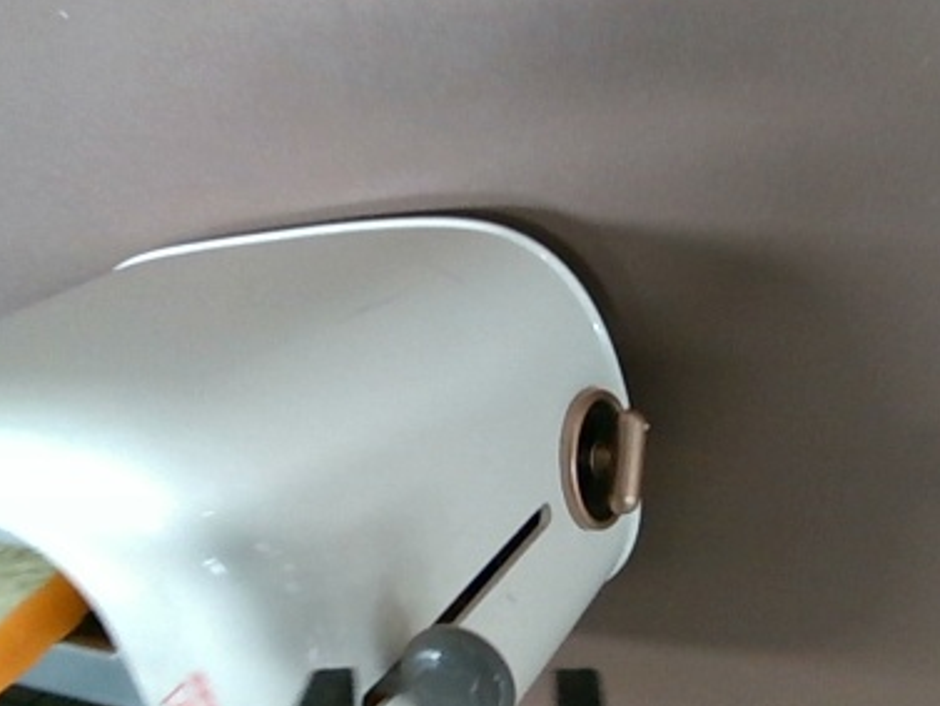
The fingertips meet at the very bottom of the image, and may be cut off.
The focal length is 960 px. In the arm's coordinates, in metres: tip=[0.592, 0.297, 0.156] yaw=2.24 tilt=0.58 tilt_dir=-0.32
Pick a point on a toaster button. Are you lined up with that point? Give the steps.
Toaster button: at (462, 682)
Where the gripper would land: (749, 341)
Offset right in the image ≈ -0.013 m
Offset up in the image ≈ -0.019 m
Image right, in the arm's axes = (cos(yaw), sin(yaw)) = (cos(2.24), sin(2.24)) = (-0.620, 0.784)
Image up, in the arm's axes = (-sin(yaw), cos(yaw)) = (-0.784, -0.620)
Move = offset right × image right + offset up × image up = -0.013 × (-0.620, 0.784) + (-0.019) × (-0.784, -0.620) = (0.023, 0.002) m
New position = tip + move = (0.592, 0.297) + (0.023, 0.002) = (0.615, 0.299) m
Distance to move = √(0.023² + 0.002²) = 0.023 m
Lined up (within 0.02 m)? 0.023 ≥ 0.02, so no
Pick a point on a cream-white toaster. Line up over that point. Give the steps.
Cream-white toaster: at (297, 440)
Where the gripper would land: (749, 341)
Offset right in the image ≈ -0.054 m
Offset up in the image ≈ 0.020 m (measured parallel to the ground, though from here the point appears below the landing spot)
Image right, in the arm's axes = (cos(yaw), sin(yaw)) = (cos(2.24), sin(2.24)) = (-0.620, 0.784)
Image up, in the arm's axes = (-sin(yaw), cos(yaw)) = (-0.784, -0.620)
Move = offset right × image right + offset up × image up = -0.054 × (-0.620, 0.784) + 0.020 × (-0.784, -0.620) = (0.018, -0.055) m
New position = tip + move = (0.592, 0.297) + (0.018, -0.055) = (0.610, 0.242) m
Distance to move = √(0.018² + (-0.055)²) = 0.058 m
Lined up to begin with (within 0.02 m)? 0.058 ≥ 0.02, so no
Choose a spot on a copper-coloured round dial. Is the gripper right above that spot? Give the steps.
Copper-coloured round dial: at (607, 460)
Where the gripper would land: (749, 341)
Offset right in the image ≈ -0.026 m
Offset up in the image ≈ -0.024 m
Image right, in the arm's axes = (cos(yaw), sin(yaw)) = (cos(2.24), sin(2.24)) = (-0.620, 0.784)
Image up, in the arm's axes = (-sin(yaw), cos(yaw)) = (-0.784, -0.620)
Move = offset right × image right + offset up × image up = -0.026 × (-0.620, 0.784) + (-0.024) × (-0.784, -0.620) = (0.035, -0.006) m
New position = tip + move = (0.592, 0.297) + (0.035, -0.006) = (0.627, 0.291) m
Distance to move = √(0.035² + (-0.006)²) = 0.036 m
Lined up (within 0.02 m)? 0.036 ≥ 0.02, so no
